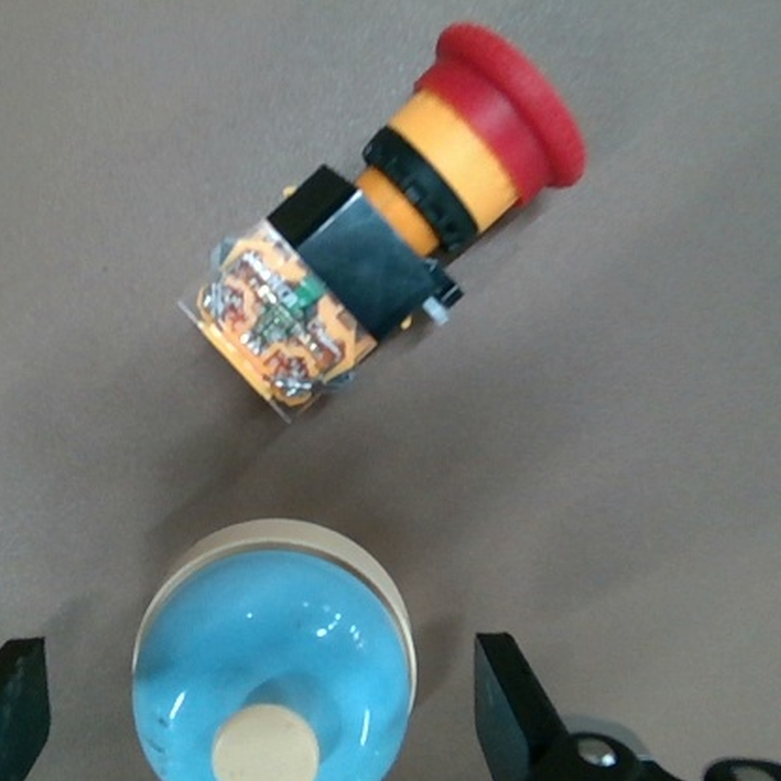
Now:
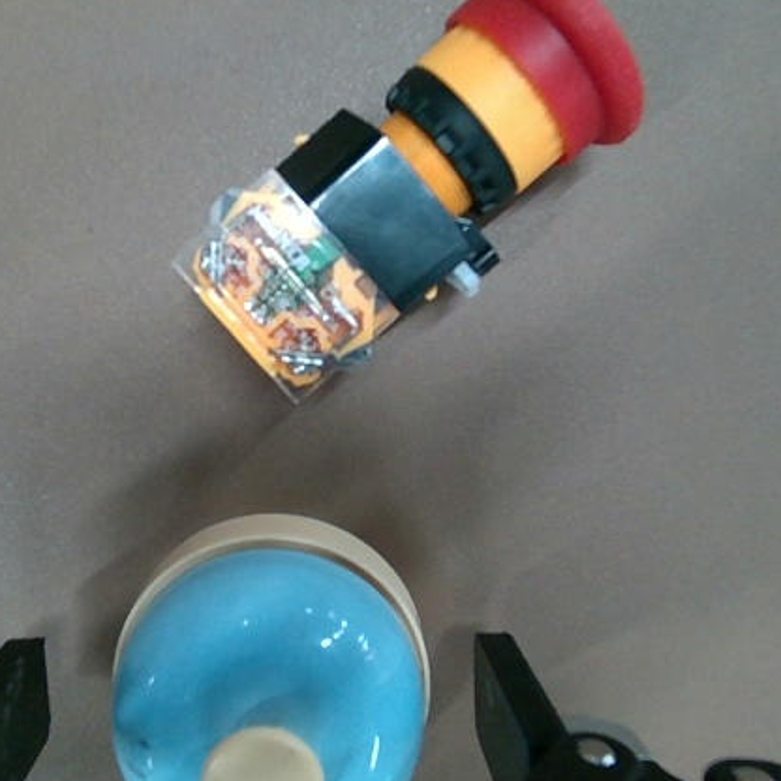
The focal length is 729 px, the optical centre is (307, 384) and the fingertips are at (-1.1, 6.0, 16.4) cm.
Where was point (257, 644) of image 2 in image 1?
[260, 634]
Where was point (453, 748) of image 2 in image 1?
[439, 725]
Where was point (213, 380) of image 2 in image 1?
[216, 400]
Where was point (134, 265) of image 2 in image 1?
[145, 300]
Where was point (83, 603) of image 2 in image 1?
[105, 602]
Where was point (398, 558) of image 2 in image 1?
[388, 557]
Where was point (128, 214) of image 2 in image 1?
[139, 255]
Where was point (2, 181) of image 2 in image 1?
[27, 227]
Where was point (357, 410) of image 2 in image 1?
[346, 425]
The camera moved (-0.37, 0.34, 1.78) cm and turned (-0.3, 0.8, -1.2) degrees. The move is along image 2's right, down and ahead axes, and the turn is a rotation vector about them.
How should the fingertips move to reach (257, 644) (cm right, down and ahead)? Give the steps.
Match in image 1: (260, 634)
Lens distortion: small
With the camera's turn undone = (260, 634) rotated by (0.3, -0.8, 1.2) degrees = (245, 629)
Parallax in y = 629 - 644 = -15 px
Pixels from centre = 629 - 384 = 245 px
Depth = (focal length · move down - pixels from centre · move ahead) / parallax = (729 · 0.34 - 245 · 1.78) / (-15) = (247.86 - 436.1) / (-15) = -188.24 / (-15) = 12.5 cm
Right of the camera = (x - centre x) · depth / focal length = (257 - 307) · 12.5 / 729 = -0.9 cm
Down from the camera = (y - centre y) · depth / focal length = (644 - 384) · 12.5 / 729 = 4.5 cm
Offset = (right, down, depth) - fingertips = (-0.9, 4.5, 12.5) - (-1.1, 6.0, 16.4) = (0.2, -1.5, -3.9) cm
Between the fingers? no
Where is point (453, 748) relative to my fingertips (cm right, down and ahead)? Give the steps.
Match in image 1: (439, 725)
Lens distortion: small
With the camera's turn undone = (439, 725) rotated by (0.3, -0.8, 1.2) degrees = (421, 722)
Parallax in x = 421 - 453 = -32 px
Pixels from centre = 421 - 307 = 114 px
Depth = (focal length · move right - pixels from centre · move ahead) / parallax = (729 · (-0.37) - 114 · 1.78) / (-32) = (-269.73 - 202.92) / (-32) = -472.65 / (-32) = 14.8 cm
Right of the camera = (x - centre x) · depth / focal length = (453 - 307) · 14.8 / 729 = 3.0 cm
Down from the camera = (y - centre y) · depth / focal length = (748 - 384) · 14.8 / 729 = 7.4 cm
Offset = (right, down, depth) - fingertips = (3.0, 7.4, 14.8) - (-1.1, 6.0, 16.4) = (4.1, 1.4, -1.6) cm
Between the fingers? maybe
